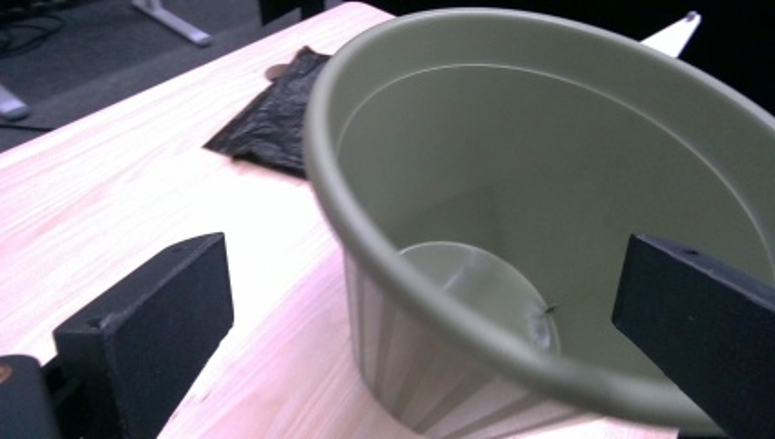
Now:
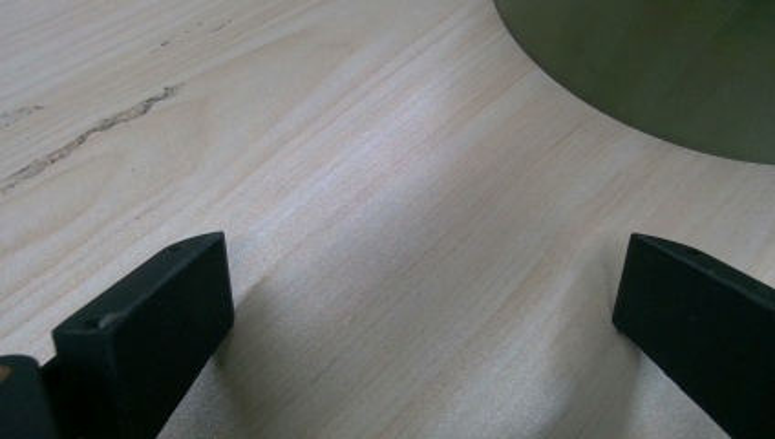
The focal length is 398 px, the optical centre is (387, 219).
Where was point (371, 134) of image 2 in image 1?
out of view
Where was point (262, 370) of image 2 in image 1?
out of view
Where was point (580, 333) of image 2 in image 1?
out of view
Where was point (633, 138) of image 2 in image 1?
out of view
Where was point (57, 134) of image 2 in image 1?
out of view
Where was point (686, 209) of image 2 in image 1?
out of view
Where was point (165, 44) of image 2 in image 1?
[175, 416]
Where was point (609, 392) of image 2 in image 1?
out of view
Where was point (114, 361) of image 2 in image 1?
on the gripper
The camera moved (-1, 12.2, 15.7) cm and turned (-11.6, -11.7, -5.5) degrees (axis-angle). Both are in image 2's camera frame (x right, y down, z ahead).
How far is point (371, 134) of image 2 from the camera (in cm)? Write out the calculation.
Match in image 1: out of view, so can't triangulate
Estimated depth ≈ 12.3 cm
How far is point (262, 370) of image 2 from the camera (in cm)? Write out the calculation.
Match in image 1: out of view, so can't triangulate
Estimated depth ≈ 9.3 cm
